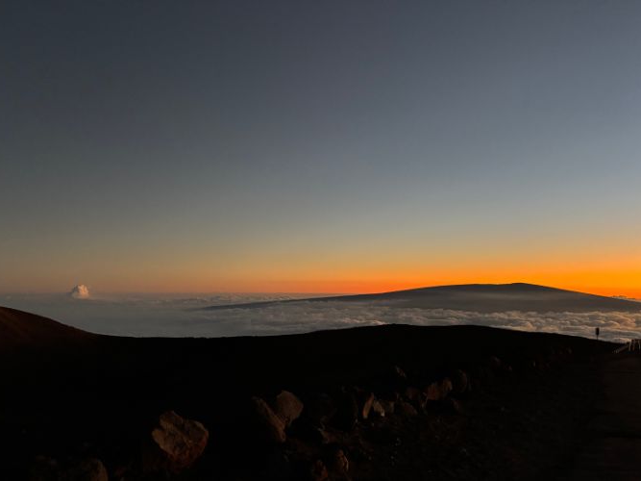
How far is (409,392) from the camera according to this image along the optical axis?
519 inches

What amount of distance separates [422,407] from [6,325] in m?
28.5

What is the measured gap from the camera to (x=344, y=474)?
26.7 feet

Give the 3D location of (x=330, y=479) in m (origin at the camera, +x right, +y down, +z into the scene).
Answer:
(0.15, 3.71, 7.92)

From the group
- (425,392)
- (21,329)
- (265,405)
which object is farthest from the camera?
(21,329)

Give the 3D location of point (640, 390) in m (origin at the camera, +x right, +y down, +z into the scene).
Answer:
(11.98, 5.58, 19.25)

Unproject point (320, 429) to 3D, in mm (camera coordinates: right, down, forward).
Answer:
(0, 3491, 9426)

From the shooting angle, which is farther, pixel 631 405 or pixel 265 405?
pixel 631 405

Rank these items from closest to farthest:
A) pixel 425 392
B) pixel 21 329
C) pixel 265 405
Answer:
1. pixel 265 405
2. pixel 425 392
3. pixel 21 329

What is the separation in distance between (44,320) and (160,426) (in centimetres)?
3229

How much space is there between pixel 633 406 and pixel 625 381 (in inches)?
287

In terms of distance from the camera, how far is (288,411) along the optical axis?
31.6 feet

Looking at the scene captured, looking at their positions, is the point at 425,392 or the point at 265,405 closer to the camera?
the point at 265,405

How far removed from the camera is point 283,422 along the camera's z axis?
367 inches

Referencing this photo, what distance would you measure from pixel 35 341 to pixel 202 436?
28022 mm

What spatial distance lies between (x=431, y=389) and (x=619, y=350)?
1463 inches

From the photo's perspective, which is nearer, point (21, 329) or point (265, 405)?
point (265, 405)

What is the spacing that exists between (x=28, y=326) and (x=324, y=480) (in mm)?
31210

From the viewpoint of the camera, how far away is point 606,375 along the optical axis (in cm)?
2415

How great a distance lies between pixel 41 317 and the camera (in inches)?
1391

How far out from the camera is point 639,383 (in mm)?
21250

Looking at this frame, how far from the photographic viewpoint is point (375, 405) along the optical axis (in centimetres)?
1145

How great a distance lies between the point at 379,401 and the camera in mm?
11847
